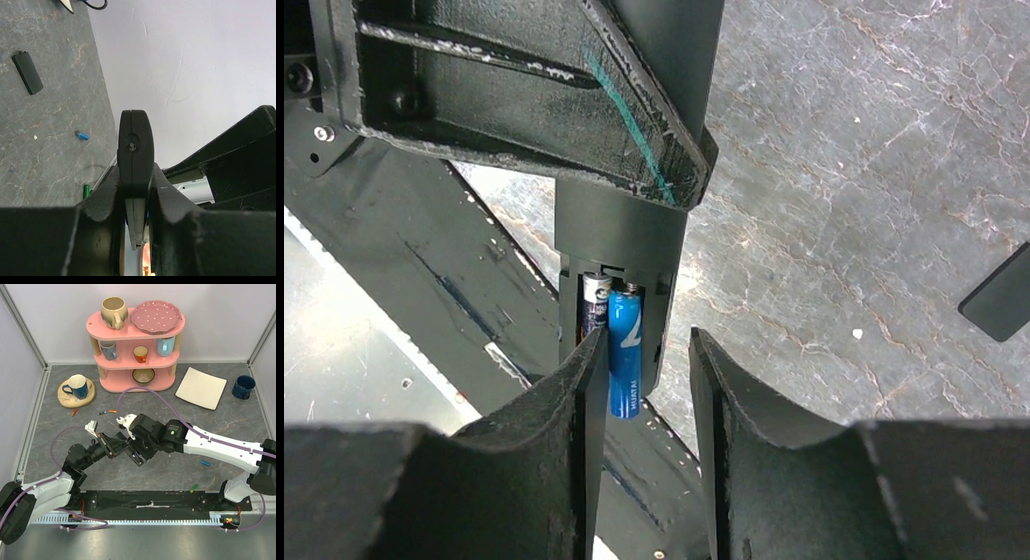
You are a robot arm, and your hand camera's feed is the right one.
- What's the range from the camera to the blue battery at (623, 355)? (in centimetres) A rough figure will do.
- about 14 centimeters
